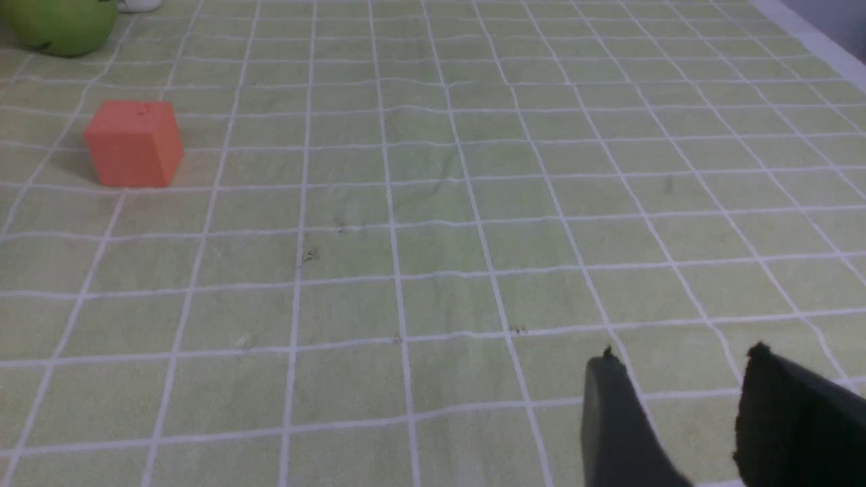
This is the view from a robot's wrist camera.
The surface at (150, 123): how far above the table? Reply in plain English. Its height is 0.035 m.
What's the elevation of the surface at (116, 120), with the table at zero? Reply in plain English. Its height is 0.035 m.
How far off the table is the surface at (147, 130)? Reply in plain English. It's 0.035 m up.
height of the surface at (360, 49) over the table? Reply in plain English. Its height is 0.000 m.
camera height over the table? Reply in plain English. It's 0.211 m up.
